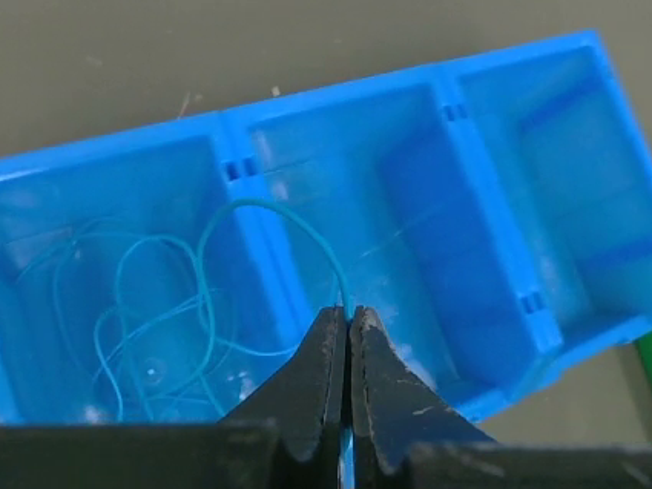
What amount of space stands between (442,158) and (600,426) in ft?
0.934

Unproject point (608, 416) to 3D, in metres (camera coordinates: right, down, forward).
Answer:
(0.247, 0.150, 0.513)

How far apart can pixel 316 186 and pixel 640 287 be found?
274mm

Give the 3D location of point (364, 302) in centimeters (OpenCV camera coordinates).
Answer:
(3.0, 4.5, 46.5)

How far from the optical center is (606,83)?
0.451 meters

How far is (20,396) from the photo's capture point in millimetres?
295

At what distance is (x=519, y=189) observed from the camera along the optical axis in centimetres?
53.5

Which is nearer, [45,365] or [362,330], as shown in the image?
[362,330]

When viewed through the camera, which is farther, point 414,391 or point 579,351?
point 579,351

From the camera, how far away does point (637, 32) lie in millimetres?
646

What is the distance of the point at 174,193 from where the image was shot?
417mm

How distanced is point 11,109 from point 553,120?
0.423 m

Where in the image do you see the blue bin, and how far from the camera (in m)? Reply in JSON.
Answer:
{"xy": [77, 146], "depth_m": 0.319}

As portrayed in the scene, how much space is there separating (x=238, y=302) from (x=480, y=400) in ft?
0.598

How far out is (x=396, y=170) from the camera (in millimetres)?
469

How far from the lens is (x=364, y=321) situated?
0.131m

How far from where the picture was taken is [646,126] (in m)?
0.614

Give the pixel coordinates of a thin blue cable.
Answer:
(201, 285)

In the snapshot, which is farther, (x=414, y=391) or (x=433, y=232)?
(x=433, y=232)
